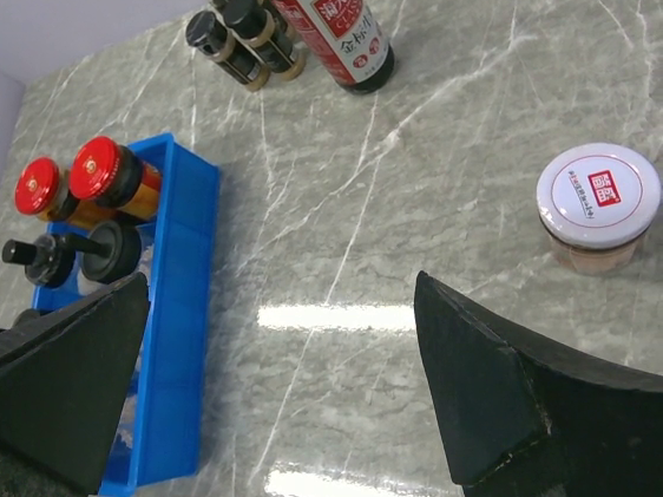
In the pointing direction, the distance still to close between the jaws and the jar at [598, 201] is 10.0cm.
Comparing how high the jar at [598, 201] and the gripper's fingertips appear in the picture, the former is higher.
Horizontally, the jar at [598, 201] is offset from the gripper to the right.
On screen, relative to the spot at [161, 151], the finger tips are lower.
